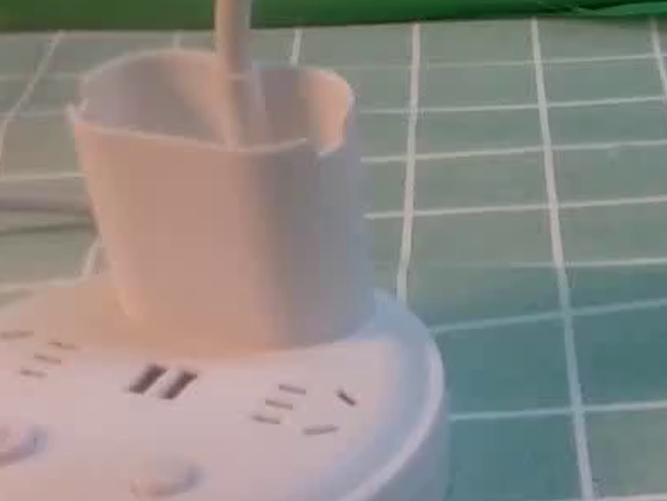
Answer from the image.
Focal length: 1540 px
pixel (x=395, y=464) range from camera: 36 cm
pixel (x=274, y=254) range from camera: 39 cm
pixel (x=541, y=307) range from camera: 46 cm
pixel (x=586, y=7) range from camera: 64 cm
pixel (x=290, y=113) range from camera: 40 cm
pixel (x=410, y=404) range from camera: 38 cm
